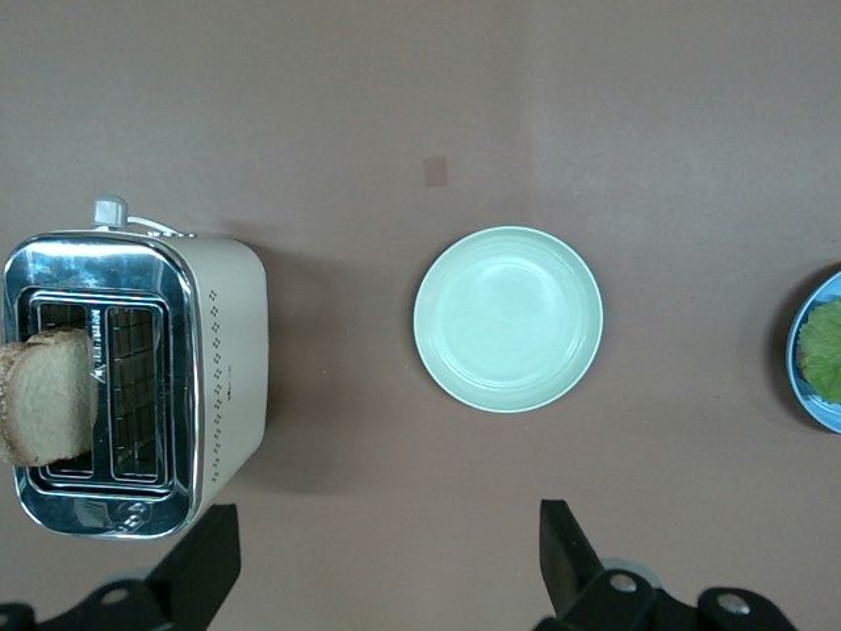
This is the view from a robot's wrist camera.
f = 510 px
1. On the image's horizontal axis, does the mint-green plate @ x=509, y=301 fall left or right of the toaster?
right
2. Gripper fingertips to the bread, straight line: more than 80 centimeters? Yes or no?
no
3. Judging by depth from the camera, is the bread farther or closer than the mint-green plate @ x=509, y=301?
closer
